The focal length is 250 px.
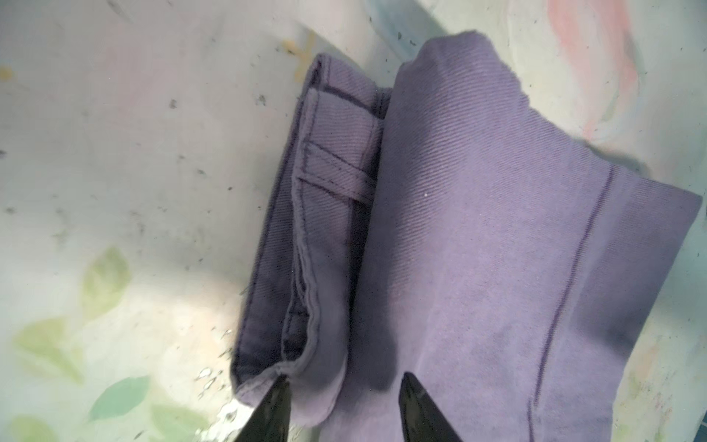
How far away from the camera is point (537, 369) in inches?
6.92

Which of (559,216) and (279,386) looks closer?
(279,386)

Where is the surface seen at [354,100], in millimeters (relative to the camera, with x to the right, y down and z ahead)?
(4, -59, 113)

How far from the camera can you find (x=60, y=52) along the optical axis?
91 millimetres

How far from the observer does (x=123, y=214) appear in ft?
0.348

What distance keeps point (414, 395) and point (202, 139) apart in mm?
127

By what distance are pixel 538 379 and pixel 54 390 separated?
0.280 m

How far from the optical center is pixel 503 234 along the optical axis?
137mm

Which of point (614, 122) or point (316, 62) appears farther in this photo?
point (614, 122)

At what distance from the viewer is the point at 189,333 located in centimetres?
12.3

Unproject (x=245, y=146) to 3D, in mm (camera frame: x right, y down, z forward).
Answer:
(-47, -41, 117)

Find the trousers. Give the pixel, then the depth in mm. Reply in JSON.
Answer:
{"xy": [497, 249], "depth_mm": 137}

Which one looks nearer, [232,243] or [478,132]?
[478,132]

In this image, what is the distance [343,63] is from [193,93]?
67mm

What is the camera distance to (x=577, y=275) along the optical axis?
0.173 meters

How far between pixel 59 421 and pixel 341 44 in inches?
8.29

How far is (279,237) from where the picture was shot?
0.124 m

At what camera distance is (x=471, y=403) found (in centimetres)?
15.5
